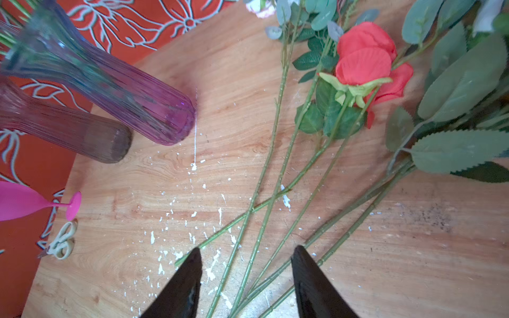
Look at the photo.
Nudging the red rose at pixel (366, 48) sideways with fingers on its left side in the camera's view: away from the gripper or toward the gripper?
Answer:
away from the gripper
Reading the image line by line, starting at the top like a page of text, which of the stem at pixel (407, 170) or the red rose at pixel (366, 48) comes later?
Answer:
the stem
To approach the stem at pixel (407, 170) from its side facing toward the gripper, should you come in from the left or right, in the camera's view?
Answer:
left
A list of the two items meant to run from right to left was accidentally written left to right. Which item heads that mistaken list, the purple vase at pixel (52, 54) or the red rose at pixel (366, 48)?
Answer:
the purple vase
Suppose the image is a map with north at the top. Is the red rose at pixel (366, 48) north of the stem at pixel (407, 170)?
Answer:
yes
Turning the photo 90 degrees so its left edge becomes the bottom, would the purple vase at pixel (52, 54) be above or below the gripper?
Answer:
below
